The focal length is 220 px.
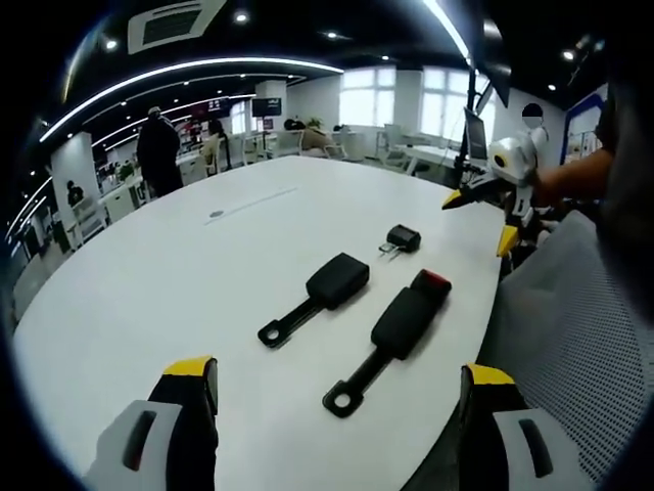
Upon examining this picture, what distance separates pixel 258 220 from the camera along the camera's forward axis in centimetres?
43.6

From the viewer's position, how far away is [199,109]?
4.122m

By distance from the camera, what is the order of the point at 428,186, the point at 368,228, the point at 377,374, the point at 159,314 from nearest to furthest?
the point at 377,374 < the point at 159,314 < the point at 368,228 < the point at 428,186

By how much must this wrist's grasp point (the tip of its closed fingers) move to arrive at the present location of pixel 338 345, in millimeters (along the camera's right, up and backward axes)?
(-2, -31, -102)

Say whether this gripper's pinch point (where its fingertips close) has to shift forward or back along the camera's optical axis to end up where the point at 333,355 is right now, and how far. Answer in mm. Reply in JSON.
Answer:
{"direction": "forward", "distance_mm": 93}

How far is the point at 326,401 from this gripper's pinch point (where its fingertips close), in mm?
86

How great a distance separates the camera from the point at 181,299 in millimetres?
254

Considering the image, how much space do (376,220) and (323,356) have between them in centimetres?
31.0

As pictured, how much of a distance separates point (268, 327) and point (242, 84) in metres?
6.884

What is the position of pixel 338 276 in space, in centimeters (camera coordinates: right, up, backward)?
(0.2, -2.0, -26.1)

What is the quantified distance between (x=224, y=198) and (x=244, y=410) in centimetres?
56.3

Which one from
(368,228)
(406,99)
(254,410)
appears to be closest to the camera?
(254,410)

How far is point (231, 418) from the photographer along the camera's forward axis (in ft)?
0.473

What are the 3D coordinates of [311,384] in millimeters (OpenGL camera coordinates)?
(-25, -118, -183)

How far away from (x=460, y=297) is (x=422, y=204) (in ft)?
1.140

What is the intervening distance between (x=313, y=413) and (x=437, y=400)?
119mm

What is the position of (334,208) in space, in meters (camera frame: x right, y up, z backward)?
(-0.006, 0.117, -0.483)

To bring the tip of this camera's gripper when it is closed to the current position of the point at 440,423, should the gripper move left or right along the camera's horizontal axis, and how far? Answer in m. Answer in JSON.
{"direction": "right", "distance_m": 0.093}

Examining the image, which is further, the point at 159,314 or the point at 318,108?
the point at 318,108

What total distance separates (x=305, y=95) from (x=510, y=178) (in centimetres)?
654.2

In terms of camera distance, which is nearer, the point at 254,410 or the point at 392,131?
the point at 254,410

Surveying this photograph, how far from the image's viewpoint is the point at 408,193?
608mm

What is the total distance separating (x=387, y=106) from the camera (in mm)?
3792

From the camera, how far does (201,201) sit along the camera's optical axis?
0.553 metres

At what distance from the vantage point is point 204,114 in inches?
169.68

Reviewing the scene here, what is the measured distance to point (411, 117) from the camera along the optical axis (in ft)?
11.845

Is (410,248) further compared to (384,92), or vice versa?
(384,92)
